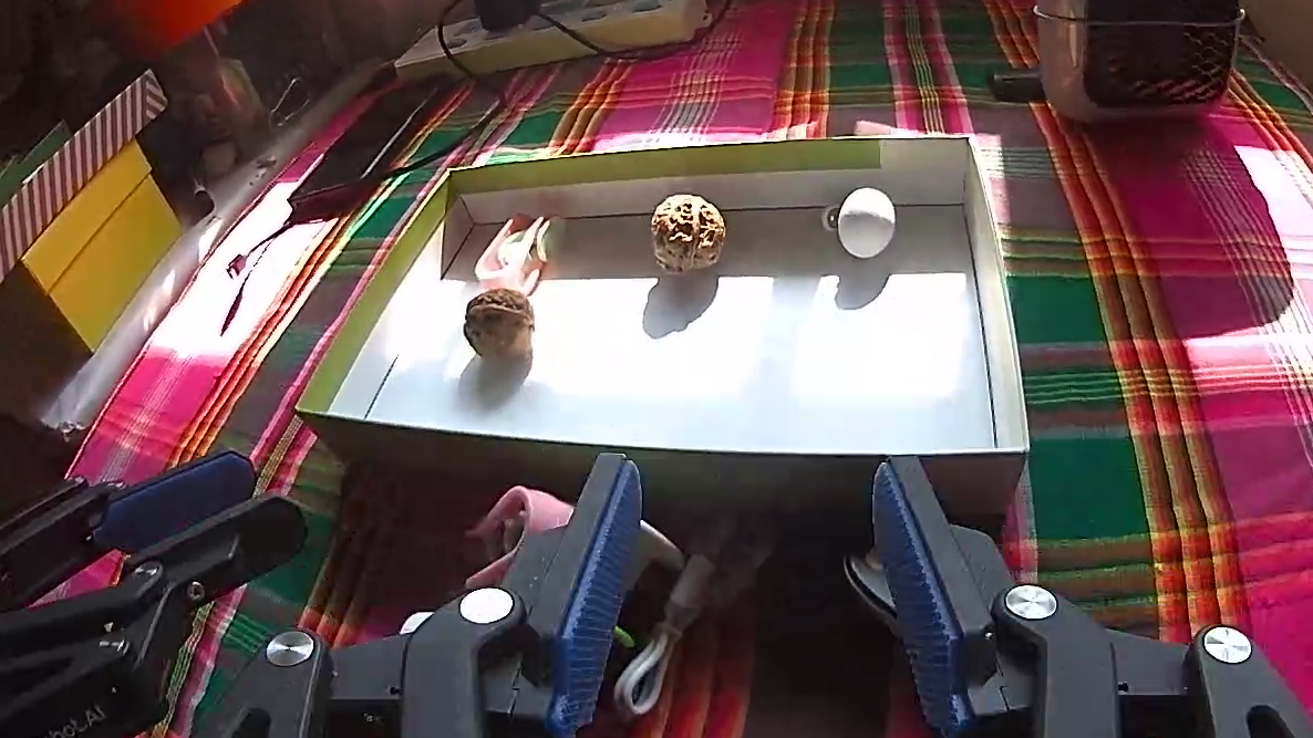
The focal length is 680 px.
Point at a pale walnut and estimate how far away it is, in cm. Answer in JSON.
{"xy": [684, 228], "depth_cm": 26.0}
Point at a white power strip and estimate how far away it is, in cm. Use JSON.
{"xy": [659, 13], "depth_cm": 44.4}
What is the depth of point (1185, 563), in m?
0.16
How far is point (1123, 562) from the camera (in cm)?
16.6
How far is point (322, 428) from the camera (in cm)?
21.0
